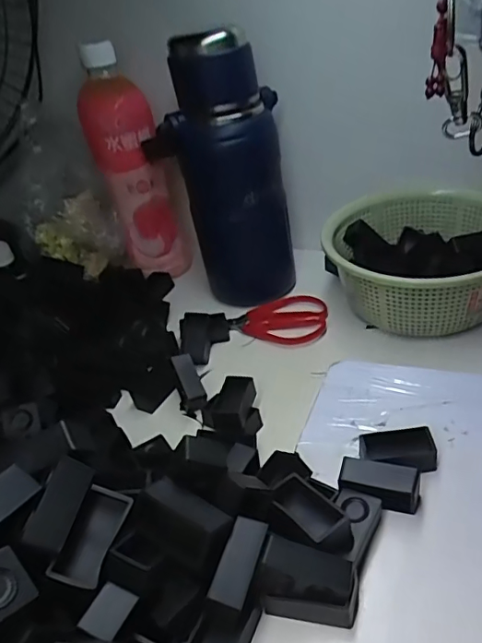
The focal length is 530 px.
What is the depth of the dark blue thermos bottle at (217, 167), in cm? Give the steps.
Edges: (201, 31), (230, 306)
Real size ≈ 24.2 cm
Size in the image = √((230 − 201)² + (306 − 31)²) = 277 px
Distance = focal length × real size ÷ size in the image = 530 × 24.2 ÷ 277 = 46.3 cm
